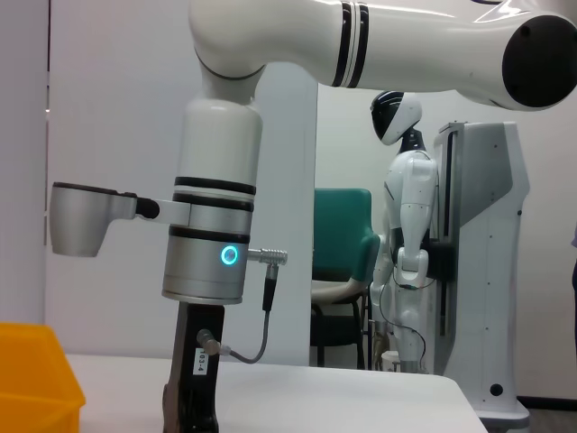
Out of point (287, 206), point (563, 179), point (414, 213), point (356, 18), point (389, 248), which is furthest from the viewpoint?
point (563, 179)

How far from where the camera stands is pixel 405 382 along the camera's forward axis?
71.5 centimetres

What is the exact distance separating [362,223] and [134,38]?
1.069 metres

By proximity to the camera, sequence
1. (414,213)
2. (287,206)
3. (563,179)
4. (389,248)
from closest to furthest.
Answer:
(287,206) → (414,213) → (389,248) → (563,179)

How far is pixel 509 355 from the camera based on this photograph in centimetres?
193.9

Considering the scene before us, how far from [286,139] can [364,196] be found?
3.336ft

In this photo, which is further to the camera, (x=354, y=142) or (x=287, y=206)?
(x=354, y=142)

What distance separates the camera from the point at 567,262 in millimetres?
2589

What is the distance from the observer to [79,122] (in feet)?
2.648

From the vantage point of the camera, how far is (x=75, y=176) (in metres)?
0.811

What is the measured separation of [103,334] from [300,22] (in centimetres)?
58.4

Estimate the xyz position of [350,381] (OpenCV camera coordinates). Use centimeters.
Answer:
(8.9, 21.2, 71.8)

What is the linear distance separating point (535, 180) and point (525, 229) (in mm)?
232

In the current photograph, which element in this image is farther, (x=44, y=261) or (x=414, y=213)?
(x=414, y=213)

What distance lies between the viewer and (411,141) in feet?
6.501

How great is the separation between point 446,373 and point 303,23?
1.781m

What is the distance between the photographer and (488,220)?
191.1 centimetres

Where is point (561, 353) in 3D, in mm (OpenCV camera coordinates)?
(1316, 635, 2618)

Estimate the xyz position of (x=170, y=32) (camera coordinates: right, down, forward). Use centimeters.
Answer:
(-15.9, -26.6, 79.1)

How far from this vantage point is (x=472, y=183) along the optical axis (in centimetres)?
190.2

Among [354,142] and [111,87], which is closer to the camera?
[111,87]

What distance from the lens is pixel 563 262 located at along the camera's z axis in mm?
2590

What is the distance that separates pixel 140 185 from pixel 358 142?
188.9 cm
